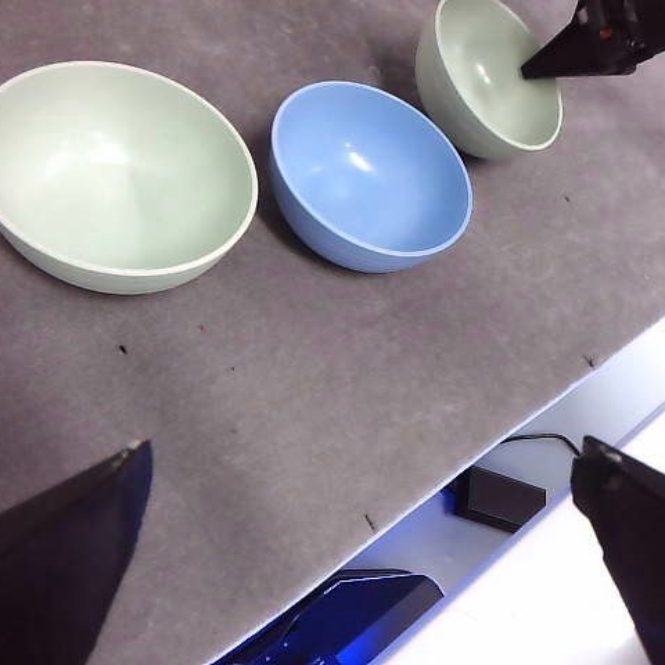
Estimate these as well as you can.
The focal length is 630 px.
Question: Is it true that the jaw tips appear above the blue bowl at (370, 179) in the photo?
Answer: No.

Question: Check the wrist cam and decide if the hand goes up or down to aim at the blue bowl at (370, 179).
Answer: Up.

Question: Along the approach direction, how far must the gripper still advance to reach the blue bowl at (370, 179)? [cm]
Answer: 35.8 cm.

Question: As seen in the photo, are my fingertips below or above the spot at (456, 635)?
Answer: Above.

